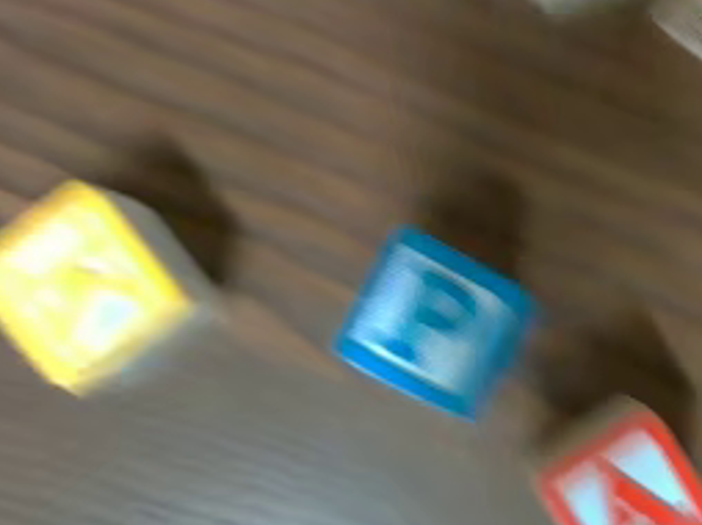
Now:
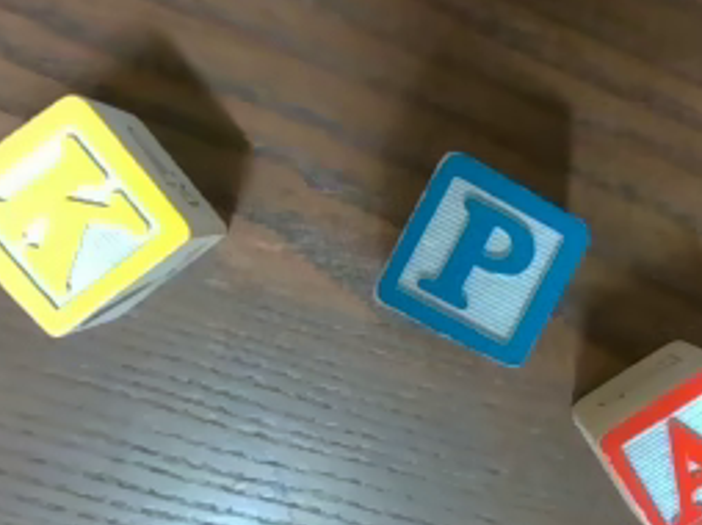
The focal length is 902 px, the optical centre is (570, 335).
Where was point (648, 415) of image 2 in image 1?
[583, 461]
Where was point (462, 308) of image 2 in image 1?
[420, 367]
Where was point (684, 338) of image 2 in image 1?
[622, 391]
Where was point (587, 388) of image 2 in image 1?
[537, 439]
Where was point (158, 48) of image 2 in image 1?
[164, 144]
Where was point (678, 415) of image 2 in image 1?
[613, 461]
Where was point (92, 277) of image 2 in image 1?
[95, 339]
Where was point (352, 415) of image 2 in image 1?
[327, 466]
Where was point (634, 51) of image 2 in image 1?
[579, 140]
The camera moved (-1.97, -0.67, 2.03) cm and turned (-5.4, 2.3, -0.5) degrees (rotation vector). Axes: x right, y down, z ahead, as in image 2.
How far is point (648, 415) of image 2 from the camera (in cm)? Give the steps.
Match in image 1: (583, 461)
Lens distortion: small
Corrected for the turn = (583, 461) rotated by (5.4, -2.3, 0.5) degrees = (546, 375)
Parallax in x = 546 - 648 = -102 px
Pixels from centre = 546 - 570 = -24 px
Depth = (focal length * move right - pixels from centre * move ahead) / parallax = (902 * (-1.97) - (-24) * 2.03) / (-102) = (-1776.94 - (-48.72)) / (-102) = -1728.22 / (-102) = 16.9 cm
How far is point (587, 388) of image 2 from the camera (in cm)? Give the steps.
Match in image 1: (537, 439)
Lens distortion: small
Corrected for the turn = (537, 439) rotated by (5.4, -2.3, 0.5) degrees = (500, 353)
Parallax in x = 500 - 587 = -87 px
Pixels from centre = 500 - 570 = -70 px
Depth = (focal length * move right - pixels from centre * move ahead) / parallax = (902 * (-1.97) - (-70) * 2.03) / (-87) = (-1776.94 - (-142.1)) / (-87) = -1634.84 / (-87) = 18.8 cm
